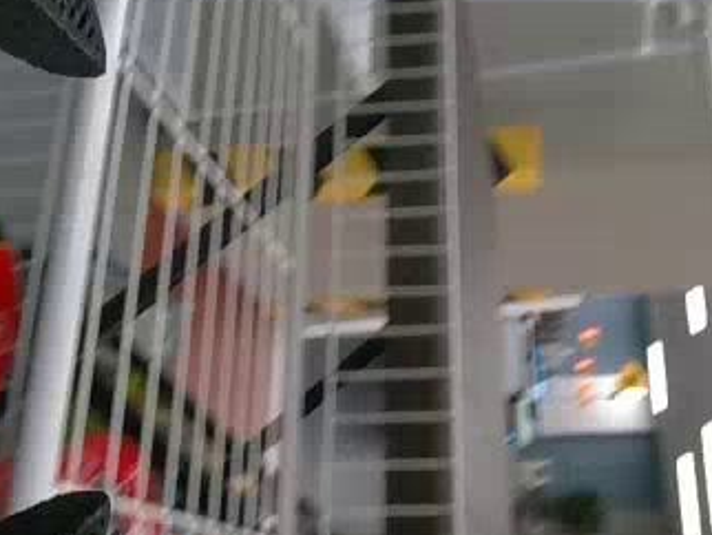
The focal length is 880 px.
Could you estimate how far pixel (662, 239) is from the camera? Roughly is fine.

199 centimetres, roughly.

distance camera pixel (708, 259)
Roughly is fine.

It's 209 centimetres away.

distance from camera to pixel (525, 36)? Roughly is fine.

Approximately 176 centimetres.

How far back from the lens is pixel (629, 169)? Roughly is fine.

Its depth is about 169 centimetres.

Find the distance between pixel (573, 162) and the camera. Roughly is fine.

The camera is 166 centimetres from pixel (573, 162).

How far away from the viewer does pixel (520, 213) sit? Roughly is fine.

189 centimetres, roughly.

